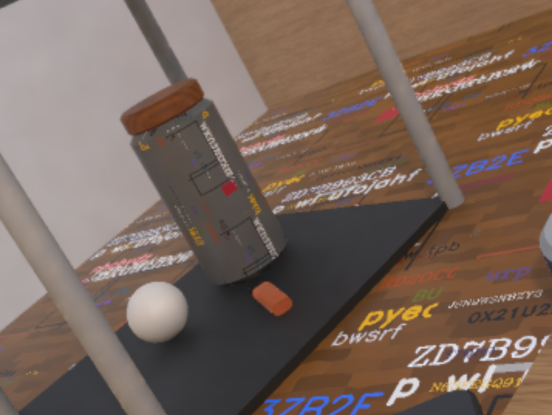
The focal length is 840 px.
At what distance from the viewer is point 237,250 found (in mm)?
580

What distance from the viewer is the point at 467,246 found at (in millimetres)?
487

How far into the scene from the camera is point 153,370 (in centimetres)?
53.6

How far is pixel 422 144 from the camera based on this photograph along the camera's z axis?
1.750 ft

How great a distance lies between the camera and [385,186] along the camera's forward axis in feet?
2.127

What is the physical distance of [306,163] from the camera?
2.686 feet

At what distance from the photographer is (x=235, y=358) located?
1.617 feet

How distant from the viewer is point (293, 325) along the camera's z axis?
19.43 inches
